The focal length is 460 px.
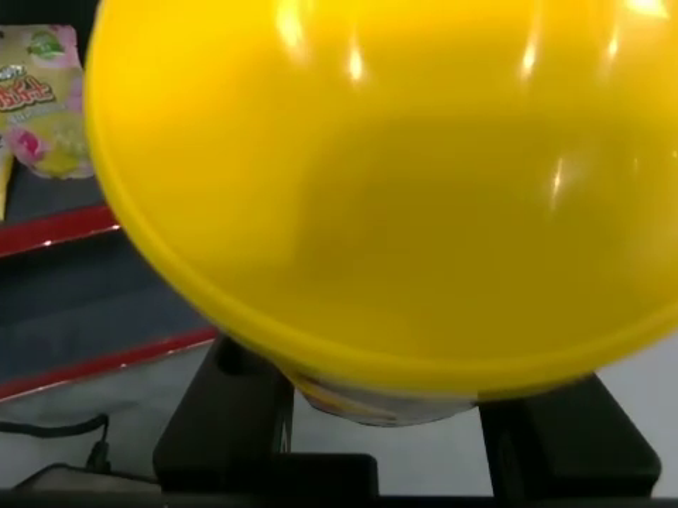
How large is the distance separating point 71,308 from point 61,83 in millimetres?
572

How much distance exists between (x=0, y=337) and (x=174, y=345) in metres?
0.349

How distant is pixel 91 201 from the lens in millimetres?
665

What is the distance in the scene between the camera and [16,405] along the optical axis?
979 millimetres

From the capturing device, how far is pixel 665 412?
102.5 centimetres

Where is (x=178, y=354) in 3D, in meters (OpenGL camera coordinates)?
(-0.355, -0.225, -1.047)

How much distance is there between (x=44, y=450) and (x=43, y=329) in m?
0.240

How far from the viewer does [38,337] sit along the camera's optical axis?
97.0 cm

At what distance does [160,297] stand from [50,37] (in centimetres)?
57.1

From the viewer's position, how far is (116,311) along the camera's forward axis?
99.7 cm

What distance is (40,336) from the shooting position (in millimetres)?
970

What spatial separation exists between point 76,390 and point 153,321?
0.734 feet

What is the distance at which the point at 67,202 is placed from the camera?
2.182 ft

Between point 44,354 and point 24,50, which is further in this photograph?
point 44,354

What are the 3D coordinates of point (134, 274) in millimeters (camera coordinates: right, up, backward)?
(-443, -45, -1027)

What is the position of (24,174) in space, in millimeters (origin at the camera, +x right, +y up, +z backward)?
(-453, 115, -682)

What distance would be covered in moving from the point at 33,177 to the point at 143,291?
1.262ft

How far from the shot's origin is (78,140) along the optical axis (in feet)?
2.096

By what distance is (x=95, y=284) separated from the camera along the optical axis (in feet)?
3.344
